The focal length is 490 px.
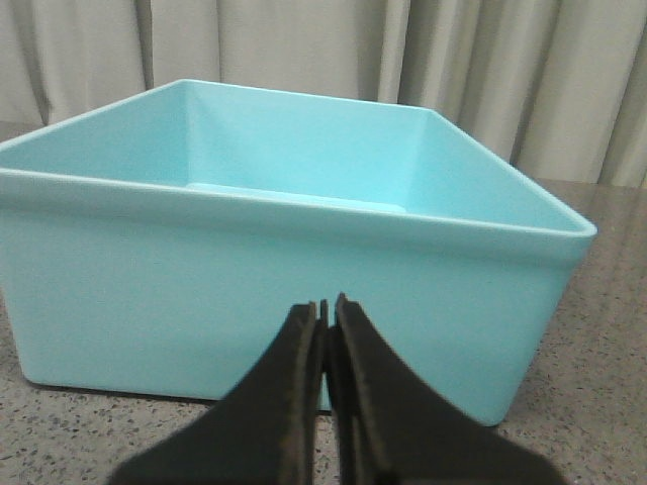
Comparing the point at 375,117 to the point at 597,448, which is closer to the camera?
the point at 597,448

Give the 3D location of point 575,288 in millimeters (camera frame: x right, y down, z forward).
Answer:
(190, 52, 378)

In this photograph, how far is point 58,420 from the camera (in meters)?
0.206

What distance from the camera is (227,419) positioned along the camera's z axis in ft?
0.224

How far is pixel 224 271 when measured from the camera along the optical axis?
19.3 cm

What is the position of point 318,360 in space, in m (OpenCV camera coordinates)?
(-0.001, 0.031, 0.110)

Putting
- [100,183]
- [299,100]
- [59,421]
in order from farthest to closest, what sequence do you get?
[299,100], [59,421], [100,183]

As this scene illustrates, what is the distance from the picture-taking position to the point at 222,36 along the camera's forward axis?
64.2 cm

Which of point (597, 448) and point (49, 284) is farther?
point (597, 448)

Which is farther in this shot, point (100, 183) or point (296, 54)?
point (296, 54)

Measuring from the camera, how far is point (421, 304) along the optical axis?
19.9 centimetres

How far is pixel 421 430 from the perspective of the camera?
6.6 cm

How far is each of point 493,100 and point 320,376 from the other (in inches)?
25.71

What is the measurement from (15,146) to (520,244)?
8.32 inches

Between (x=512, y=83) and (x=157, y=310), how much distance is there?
0.607 meters

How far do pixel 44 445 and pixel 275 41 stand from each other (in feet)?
1.807

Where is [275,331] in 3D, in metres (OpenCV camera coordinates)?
(-0.021, 0.048, 0.211)

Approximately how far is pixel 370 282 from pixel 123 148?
0.217m

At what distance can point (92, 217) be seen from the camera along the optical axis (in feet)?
0.602

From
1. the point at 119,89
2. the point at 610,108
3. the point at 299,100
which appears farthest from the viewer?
the point at 610,108

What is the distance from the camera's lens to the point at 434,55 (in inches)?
26.13

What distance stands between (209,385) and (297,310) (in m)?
0.124

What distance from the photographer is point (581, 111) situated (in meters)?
0.686
